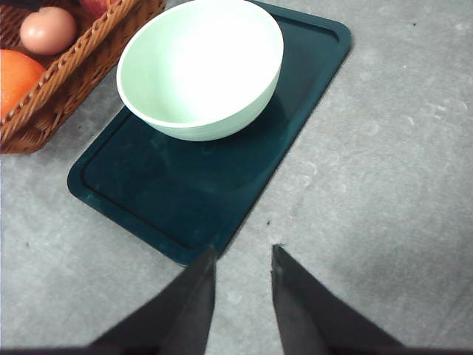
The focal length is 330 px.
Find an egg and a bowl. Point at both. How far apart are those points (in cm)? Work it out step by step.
Egg: at (48, 31), depth ≈ 33.9 cm
Bowl: at (197, 72), depth ≈ 31.3 cm
Difference across the image ≈ 16.2 cm
Depth difference = 33.9 - 31.3 = 2.6 cm
Total distance = √(difference across the image² + depth difference²) = √(16.2² + 2.6²) = 16.4 cm
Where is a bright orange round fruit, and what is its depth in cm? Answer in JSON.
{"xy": [22, 72], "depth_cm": 29.6}
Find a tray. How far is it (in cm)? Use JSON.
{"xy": [182, 195], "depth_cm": 27.5}
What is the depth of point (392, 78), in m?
0.30
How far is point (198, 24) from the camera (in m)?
0.30
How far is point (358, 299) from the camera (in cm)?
22.4
